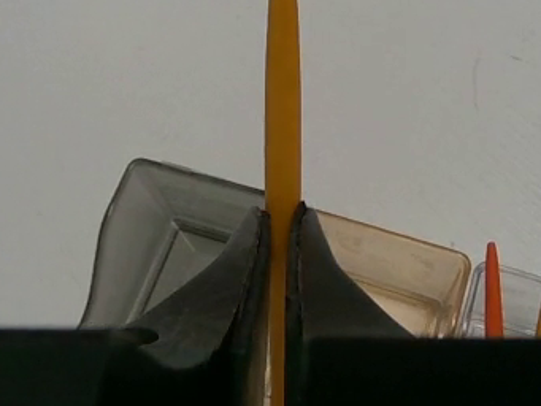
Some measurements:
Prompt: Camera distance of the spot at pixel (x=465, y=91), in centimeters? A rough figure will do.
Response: It's about 37 cm away.

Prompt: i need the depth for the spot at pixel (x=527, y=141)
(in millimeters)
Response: 352 mm.

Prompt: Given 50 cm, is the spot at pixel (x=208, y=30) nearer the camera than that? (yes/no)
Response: yes

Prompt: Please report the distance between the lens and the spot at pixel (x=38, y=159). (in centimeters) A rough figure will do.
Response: That's 39 cm.

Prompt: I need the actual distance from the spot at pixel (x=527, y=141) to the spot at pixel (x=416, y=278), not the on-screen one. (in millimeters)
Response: Just about 119 mm.

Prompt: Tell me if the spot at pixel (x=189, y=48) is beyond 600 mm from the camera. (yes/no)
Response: no

